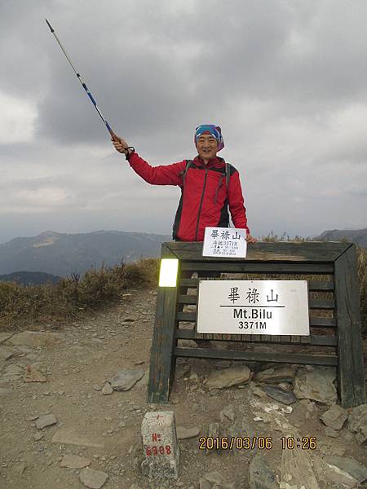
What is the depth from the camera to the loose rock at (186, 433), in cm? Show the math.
Edges: (176, 432), (199, 432)
Real size parallel to the image plane ~ 21.5 cm
Size in pixels = 199 - 176 = 23 px
Focal length ~ 340 px
Depth = focal length * real size / size in pixels = 340 * 21.5 / 23 = 317.8 cm
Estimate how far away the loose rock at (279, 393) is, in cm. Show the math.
Edges: (262, 387), (295, 401)
Real size parallel to the image plane ~ 38.0 cm
Size in pixels = sqrt((295 - 262)**2 + (401 - 387)**2) = 36 px
Depth = focal length * real size / size in pixels = 340 * 38.0 / 36 = 358.9 cm
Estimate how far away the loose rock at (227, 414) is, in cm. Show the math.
Edges: (229, 404), (229, 421)
Real size parallel to the image plane ~ 16.8 cm
Size in pixels = 421 - 404 = 17 px
Depth = focal length * real size / size in pixels = 340 * 16.8 / 17 = 336.0 cm
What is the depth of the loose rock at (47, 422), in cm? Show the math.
Edges: (35, 425), (56, 418)
Real size parallel to the image plane ~ 23.1 cm
Size in pixels = sqrt((56 - 35)**2 + (425 - 418)**2) = 22 px
Depth = focal length * real size / size in pixels = 340 * 23.1 / 22 = 357.0 cm
